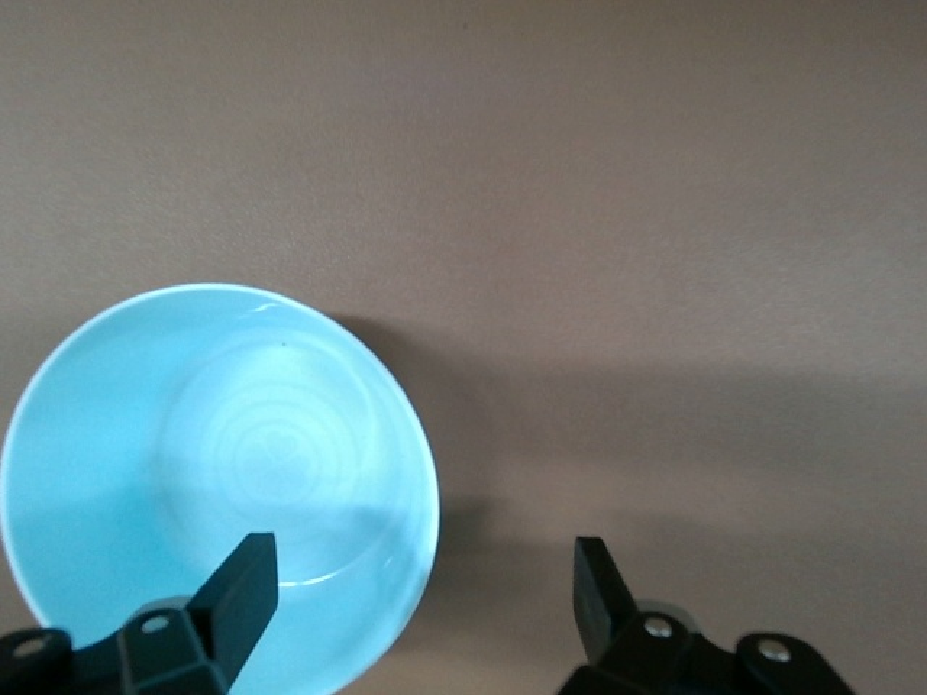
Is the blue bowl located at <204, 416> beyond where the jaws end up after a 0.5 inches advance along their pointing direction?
Yes.
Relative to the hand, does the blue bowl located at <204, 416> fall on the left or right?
left
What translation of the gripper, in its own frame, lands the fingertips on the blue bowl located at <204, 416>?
Left 3.0 inches; up 1.4 inches; forward 1.0 inches.
